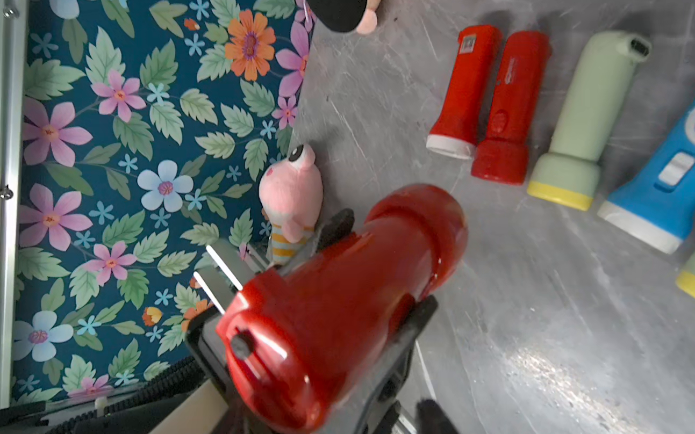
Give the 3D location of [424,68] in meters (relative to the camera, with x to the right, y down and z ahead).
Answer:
(0.088, -0.161, 0.427)

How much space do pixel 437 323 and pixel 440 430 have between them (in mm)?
338

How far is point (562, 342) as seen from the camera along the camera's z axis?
0.318 metres

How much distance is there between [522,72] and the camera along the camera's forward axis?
1.020 feet

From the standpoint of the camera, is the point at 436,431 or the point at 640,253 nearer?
the point at 436,431

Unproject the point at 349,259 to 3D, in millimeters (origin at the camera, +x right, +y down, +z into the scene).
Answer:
(1, 12, 114)

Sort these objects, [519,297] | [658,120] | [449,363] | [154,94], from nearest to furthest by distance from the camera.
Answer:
1. [658,120]
2. [519,297]
3. [449,363]
4. [154,94]

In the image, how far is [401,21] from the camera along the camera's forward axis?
45.4cm

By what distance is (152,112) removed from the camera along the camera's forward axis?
0.537m

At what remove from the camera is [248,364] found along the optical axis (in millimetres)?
93

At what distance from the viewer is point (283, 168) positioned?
501 millimetres

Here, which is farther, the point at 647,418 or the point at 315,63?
the point at 315,63

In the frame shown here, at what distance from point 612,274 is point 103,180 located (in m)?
0.627

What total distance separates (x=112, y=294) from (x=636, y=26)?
28.93 inches

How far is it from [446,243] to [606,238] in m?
0.218

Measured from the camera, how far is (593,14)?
1.010ft

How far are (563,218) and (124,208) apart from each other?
1.939ft

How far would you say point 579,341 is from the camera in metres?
0.309

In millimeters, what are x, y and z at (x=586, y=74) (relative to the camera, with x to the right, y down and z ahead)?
(174, -98, 279)

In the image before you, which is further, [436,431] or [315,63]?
[315,63]

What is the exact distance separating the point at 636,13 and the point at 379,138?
0.859ft

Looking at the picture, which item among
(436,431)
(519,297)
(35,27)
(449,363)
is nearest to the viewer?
(436,431)

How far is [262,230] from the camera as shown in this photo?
0.740 m
